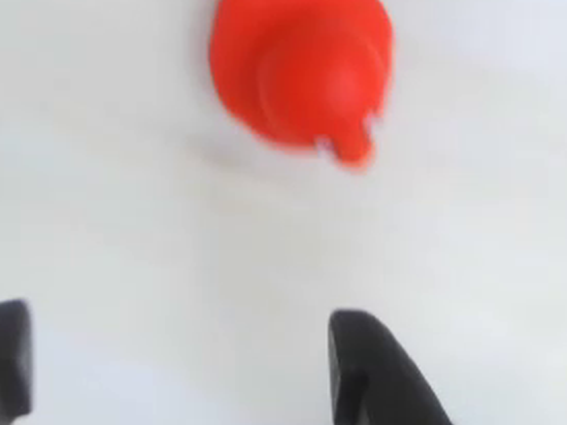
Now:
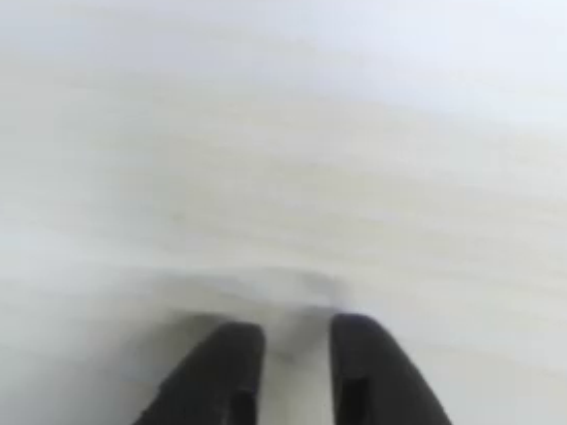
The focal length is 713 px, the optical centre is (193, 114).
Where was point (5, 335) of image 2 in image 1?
out of view
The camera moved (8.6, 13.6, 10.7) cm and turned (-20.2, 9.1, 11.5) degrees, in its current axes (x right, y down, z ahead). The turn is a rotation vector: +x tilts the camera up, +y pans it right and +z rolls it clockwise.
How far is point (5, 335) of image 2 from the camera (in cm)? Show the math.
In image 1: out of view, so can't triangulate
Estimated depth ≈ 12.5 cm
